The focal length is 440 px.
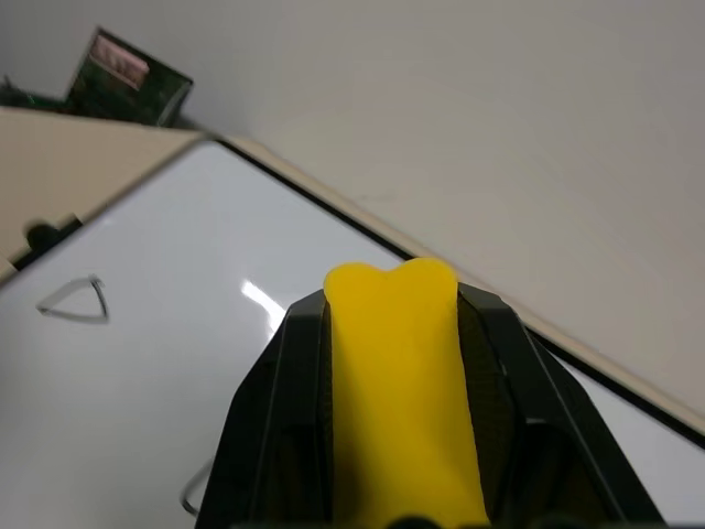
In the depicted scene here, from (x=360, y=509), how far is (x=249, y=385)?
0.030 m

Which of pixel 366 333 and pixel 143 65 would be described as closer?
pixel 366 333

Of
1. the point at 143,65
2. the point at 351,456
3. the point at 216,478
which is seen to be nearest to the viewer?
the point at 216,478

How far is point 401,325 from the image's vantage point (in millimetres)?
92

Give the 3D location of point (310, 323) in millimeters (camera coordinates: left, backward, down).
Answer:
(7, -80, 11)

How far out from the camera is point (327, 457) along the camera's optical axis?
0.063 m

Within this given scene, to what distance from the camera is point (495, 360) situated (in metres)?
0.068

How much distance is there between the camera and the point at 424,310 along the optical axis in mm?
94

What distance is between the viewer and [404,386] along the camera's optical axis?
0.085m

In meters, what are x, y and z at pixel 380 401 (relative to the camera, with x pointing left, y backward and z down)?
(-0.006, -0.083, 0.026)

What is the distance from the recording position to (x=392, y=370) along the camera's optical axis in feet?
0.283

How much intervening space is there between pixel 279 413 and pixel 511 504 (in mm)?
38

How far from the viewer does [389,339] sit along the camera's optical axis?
90 mm

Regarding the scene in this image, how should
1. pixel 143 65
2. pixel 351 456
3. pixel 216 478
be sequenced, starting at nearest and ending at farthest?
pixel 216 478 → pixel 351 456 → pixel 143 65

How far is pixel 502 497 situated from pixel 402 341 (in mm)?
33

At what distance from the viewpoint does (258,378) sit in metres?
0.069

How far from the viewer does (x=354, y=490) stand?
7.6cm

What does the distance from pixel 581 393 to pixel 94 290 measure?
0.200 meters

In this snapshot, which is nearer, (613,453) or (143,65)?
(613,453)

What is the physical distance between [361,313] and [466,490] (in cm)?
3.8

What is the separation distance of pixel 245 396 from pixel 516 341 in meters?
0.045

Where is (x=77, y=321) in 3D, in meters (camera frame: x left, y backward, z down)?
(0.119, -0.190, 0.025)
